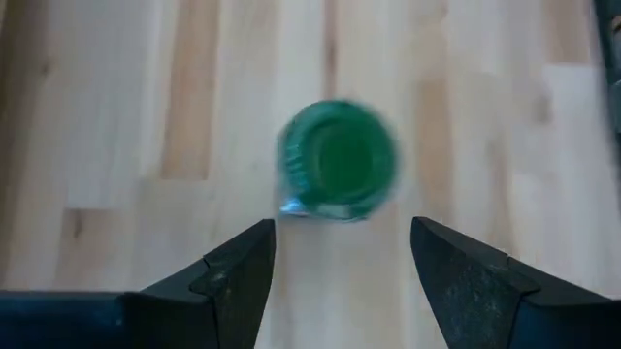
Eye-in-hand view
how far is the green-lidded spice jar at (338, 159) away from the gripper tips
2.5 centimetres.
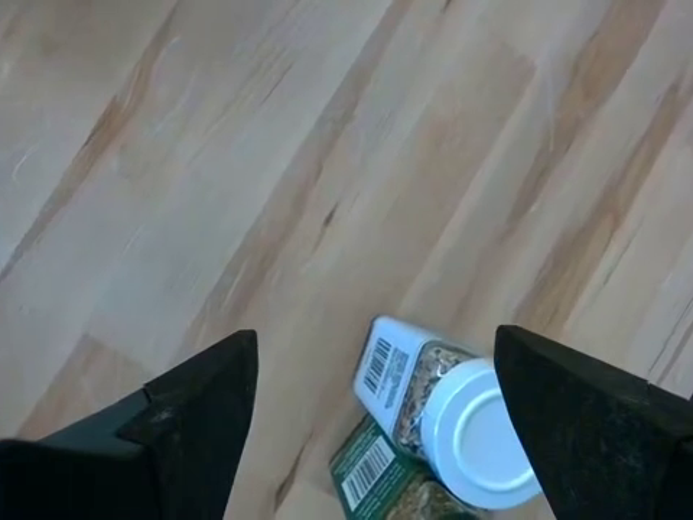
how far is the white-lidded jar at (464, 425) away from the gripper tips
5.6 centimetres.
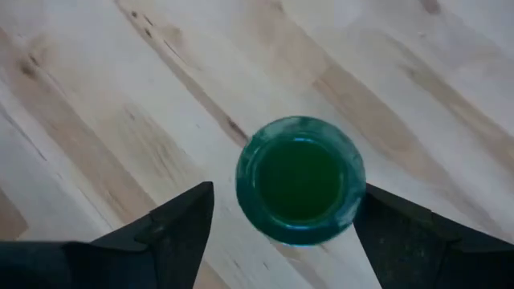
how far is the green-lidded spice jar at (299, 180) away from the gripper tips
3.0 centimetres.
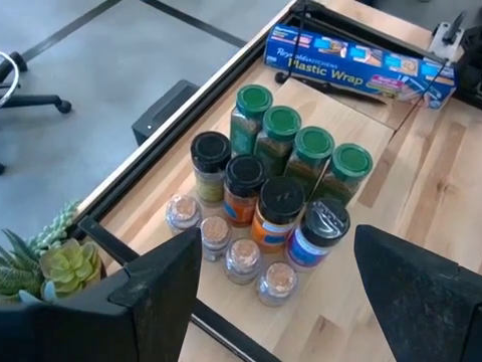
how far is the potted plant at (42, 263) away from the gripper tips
33.3 centimetres.
